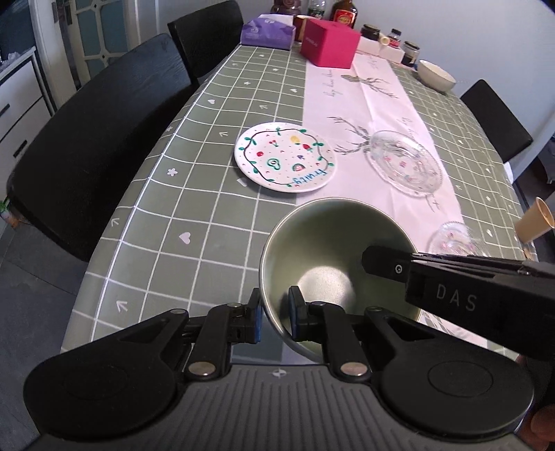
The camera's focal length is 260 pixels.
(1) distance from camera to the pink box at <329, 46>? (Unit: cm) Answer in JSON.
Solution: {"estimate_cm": 53.4}
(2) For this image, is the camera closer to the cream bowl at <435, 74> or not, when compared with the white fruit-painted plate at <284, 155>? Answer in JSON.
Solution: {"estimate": false}
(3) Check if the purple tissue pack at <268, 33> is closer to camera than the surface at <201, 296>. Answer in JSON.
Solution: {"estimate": false}
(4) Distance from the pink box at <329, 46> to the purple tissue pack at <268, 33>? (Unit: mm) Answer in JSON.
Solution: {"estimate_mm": 188}
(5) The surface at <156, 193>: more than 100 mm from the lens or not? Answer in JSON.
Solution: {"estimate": true}
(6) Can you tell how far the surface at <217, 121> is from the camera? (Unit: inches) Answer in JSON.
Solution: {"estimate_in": 15.8}
